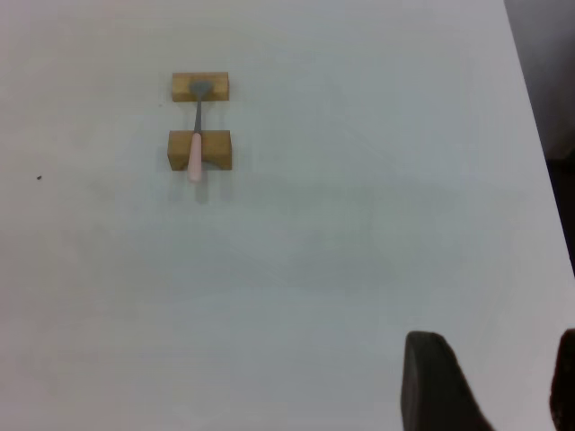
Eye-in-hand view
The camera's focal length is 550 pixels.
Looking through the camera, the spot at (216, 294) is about 52.5 centimeters away.
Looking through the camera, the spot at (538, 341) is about 51.5 centimeters away.
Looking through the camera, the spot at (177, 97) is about 63.9 centimeters away.
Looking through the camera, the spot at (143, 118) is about 62.5 centimeters away.
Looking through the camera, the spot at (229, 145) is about 56.8 centimeters away.
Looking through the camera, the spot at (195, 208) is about 57.1 centimeters away.
